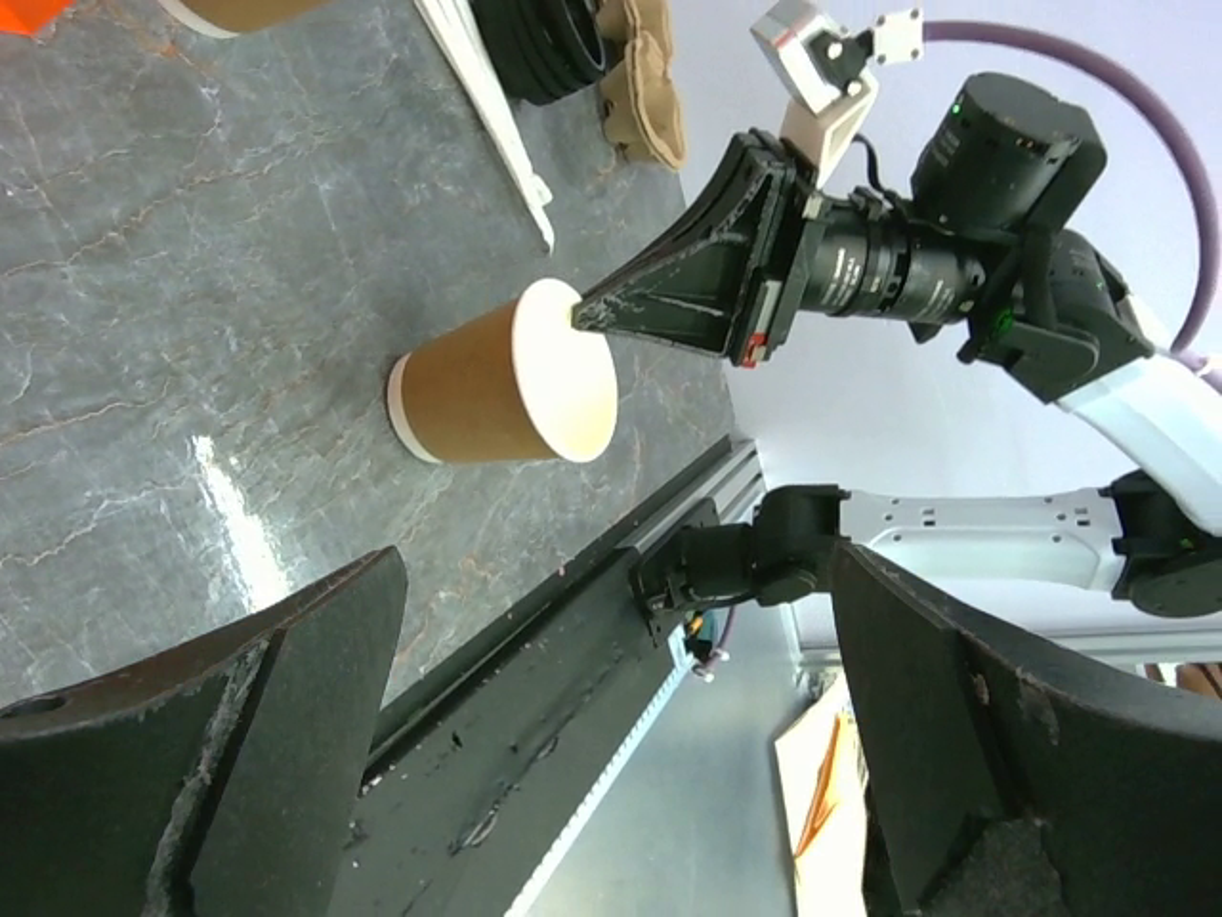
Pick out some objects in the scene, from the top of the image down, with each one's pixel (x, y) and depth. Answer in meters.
black round container: [543, 52], 0.494 m
white plastic utensil: [503, 111], 0.511 m
brown paper cup: [516, 381], 0.324 m

